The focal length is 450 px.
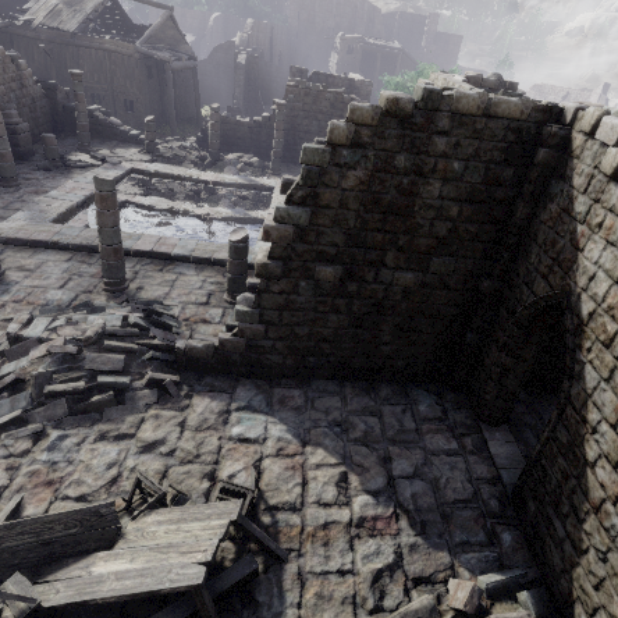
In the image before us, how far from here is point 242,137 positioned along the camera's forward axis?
88.0ft

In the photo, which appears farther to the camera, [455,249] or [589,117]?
[455,249]

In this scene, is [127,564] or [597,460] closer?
[597,460]

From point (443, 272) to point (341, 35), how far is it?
46.8m

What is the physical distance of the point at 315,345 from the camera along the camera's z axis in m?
10.7

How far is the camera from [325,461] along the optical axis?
363 inches

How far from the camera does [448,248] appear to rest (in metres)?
9.17

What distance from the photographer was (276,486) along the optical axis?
28.6ft

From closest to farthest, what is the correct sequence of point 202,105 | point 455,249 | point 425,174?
point 425,174
point 455,249
point 202,105

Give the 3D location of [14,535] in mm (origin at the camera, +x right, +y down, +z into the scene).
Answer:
(-4214, 3237, 7212)

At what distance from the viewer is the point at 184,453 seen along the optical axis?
9158 mm

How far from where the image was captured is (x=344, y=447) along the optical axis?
9535mm

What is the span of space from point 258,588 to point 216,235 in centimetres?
1342

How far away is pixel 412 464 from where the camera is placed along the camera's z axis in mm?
9270

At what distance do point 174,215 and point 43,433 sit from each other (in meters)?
12.1

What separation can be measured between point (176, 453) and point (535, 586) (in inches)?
265

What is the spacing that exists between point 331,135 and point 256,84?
3650 cm

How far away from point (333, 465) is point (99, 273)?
374 inches

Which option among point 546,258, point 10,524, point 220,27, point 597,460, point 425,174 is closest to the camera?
point 597,460

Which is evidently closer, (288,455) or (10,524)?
(10,524)

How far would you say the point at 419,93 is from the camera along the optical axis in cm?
762

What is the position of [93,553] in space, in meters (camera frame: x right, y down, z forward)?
(-3.11, 3.56, 7.23)

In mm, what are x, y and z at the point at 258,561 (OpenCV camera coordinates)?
(-762, 4000, 7583)
